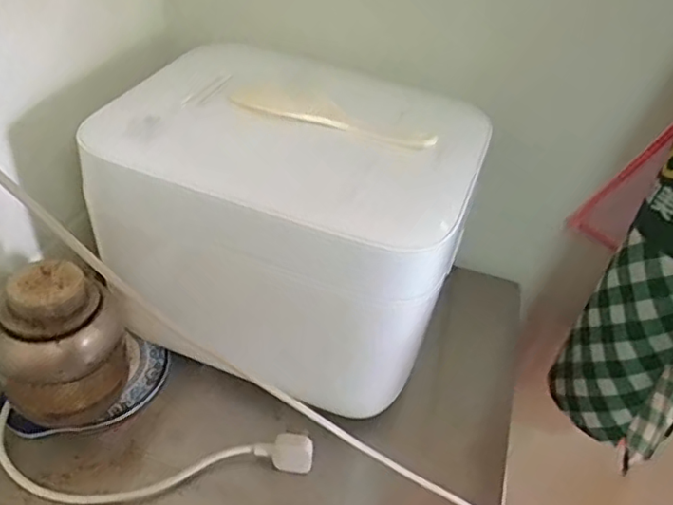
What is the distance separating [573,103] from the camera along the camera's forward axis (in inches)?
28.66

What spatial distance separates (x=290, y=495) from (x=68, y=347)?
0.23 m

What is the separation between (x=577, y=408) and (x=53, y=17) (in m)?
0.73

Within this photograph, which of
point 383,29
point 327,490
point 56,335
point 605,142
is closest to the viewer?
point 56,335

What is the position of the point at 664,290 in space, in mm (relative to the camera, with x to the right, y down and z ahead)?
(325, 38, 601)

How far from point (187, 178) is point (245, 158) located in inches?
1.95

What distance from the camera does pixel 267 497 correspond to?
0.53 metres

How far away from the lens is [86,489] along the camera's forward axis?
0.51m

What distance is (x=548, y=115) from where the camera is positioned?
770 mm

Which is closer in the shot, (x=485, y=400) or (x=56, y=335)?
(x=56, y=335)

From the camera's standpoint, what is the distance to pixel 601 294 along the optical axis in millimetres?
685

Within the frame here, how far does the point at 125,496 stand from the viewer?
51.2 cm

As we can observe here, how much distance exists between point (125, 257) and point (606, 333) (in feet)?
1.69

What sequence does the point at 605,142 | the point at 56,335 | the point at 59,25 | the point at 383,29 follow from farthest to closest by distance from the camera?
the point at 605,142 > the point at 383,29 > the point at 59,25 > the point at 56,335

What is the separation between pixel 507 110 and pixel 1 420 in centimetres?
67.9

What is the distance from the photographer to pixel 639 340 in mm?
637

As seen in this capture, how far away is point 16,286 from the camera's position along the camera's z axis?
477mm

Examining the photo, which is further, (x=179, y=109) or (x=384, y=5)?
(x=384, y=5)

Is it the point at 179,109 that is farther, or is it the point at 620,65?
the point at 620,65

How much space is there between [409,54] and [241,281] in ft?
1.24

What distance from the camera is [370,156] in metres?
0.49

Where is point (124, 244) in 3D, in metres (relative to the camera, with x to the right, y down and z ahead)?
(-0.182, -0.007, 0.516)

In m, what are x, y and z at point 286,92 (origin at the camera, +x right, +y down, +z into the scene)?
(-0.048, -0.151, 0.568)
